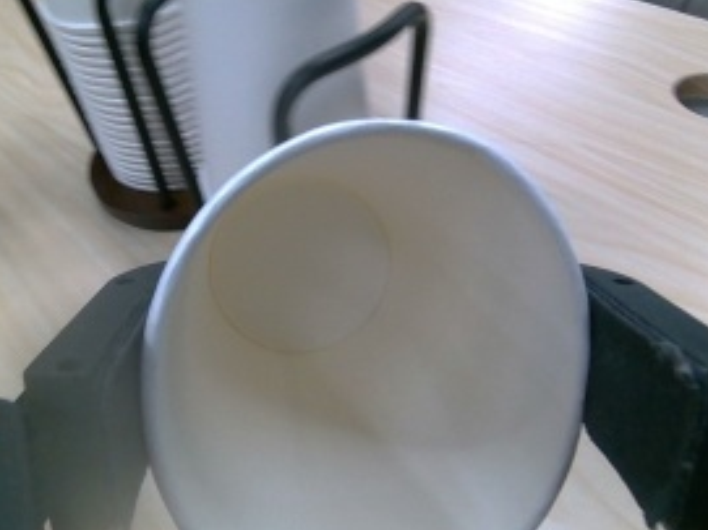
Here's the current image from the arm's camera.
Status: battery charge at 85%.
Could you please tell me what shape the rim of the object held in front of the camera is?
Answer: The rim is round.
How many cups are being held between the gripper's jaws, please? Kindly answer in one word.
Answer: One
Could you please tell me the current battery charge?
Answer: The battery charge is 85%.
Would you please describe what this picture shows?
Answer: A gripper holds an empty white cup with its open end facing the camera, above a light wood-grain table where a stack of white cups stands in a dark wire holder.
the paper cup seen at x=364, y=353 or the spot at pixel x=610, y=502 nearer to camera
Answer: paper cup seen at x=364, y=353
